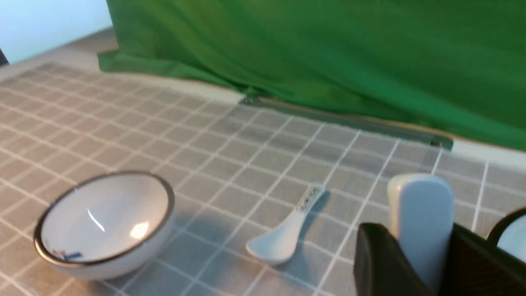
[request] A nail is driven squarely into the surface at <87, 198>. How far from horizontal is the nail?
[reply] 46°.
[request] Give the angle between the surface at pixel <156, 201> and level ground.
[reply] 46°.
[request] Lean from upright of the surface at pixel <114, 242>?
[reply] 84°.
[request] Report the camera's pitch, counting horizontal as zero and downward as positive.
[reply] 35°.
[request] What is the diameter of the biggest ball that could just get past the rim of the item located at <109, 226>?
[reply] 10 cm.
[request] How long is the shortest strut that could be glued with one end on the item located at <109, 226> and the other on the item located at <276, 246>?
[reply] 6 cm.
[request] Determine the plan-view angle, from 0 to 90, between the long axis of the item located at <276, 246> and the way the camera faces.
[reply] 43°.
